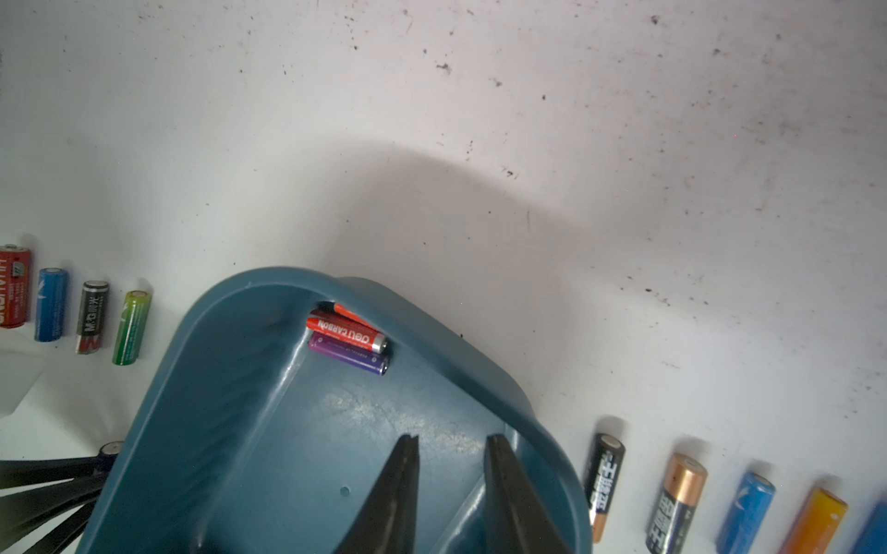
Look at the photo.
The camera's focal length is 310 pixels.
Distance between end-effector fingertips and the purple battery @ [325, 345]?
Approximately 9.5 cm.
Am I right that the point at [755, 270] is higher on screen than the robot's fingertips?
Yes.
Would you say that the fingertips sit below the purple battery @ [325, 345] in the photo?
Yes.
